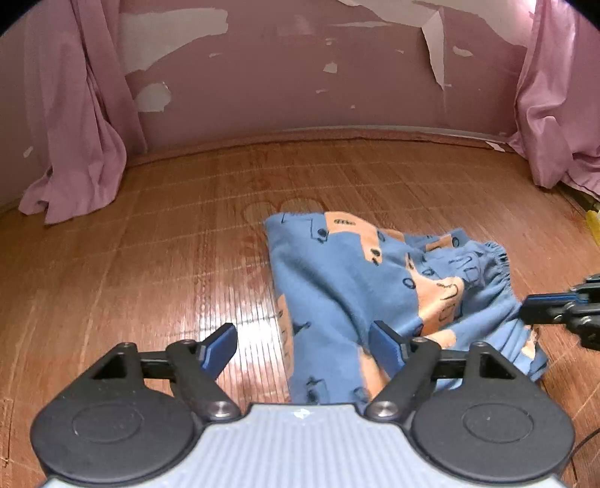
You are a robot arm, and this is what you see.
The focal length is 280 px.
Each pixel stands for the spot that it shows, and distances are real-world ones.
<question>how far away is the spot at pixel x=258, y=363 from the spot at pixel x=98, y=127
Use a full sentence.</question>
<answer>From the spot at pixel x=98, y=127 to the spot at pixel x=258, y=363 it is 17 inches.</answer>
<question>Where in the image can you see the pink wall? It may not be in the frame, in which case answer "none".</question>
<answer>x=285, y=75</answer>
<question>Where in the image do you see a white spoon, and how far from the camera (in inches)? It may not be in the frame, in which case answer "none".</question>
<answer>none</answer>
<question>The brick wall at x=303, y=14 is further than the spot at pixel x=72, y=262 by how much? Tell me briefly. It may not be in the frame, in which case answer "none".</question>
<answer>none</answer>
